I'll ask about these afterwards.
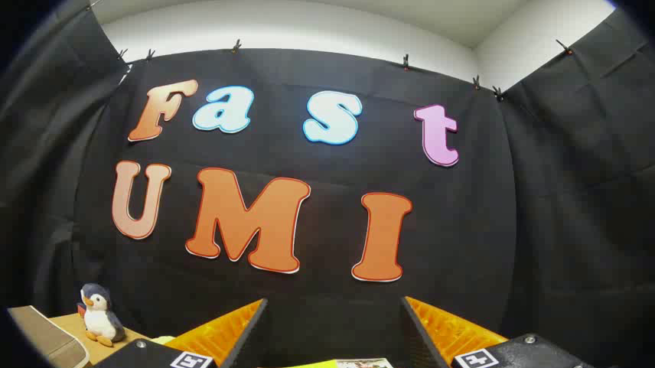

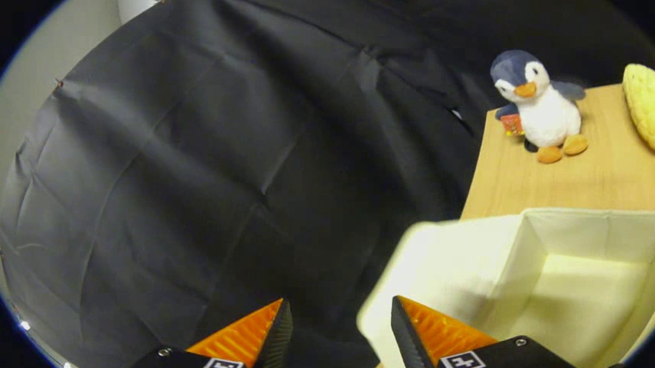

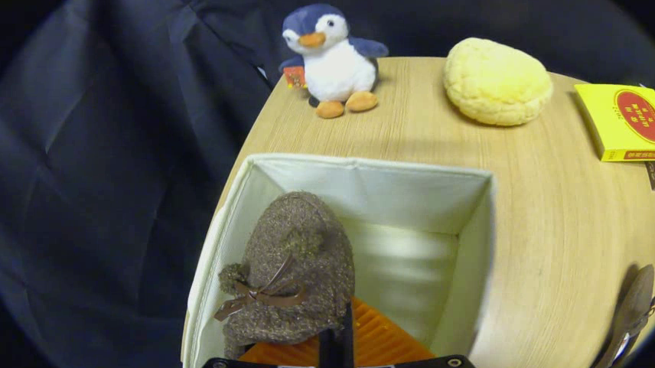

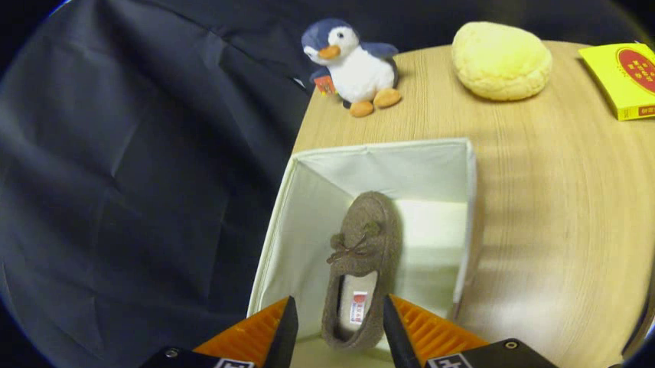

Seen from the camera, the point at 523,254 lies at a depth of twenty-three centimetres.
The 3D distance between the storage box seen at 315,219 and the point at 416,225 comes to fourteen centimetres.
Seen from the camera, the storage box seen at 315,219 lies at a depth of thirty centimetres.
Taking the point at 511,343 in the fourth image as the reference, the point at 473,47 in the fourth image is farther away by twenty-one centimetres.
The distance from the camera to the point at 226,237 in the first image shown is seventy-three centimetres.
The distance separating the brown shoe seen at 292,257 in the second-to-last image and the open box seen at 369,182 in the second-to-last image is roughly nine centimetres.
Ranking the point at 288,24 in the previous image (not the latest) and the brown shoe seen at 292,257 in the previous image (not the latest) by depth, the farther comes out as the point at 288,24 in the previous image (not the latest).
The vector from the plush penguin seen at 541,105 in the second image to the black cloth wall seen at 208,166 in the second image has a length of seventy-six centimetres.
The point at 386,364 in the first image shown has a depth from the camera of forty-seven centimetres.
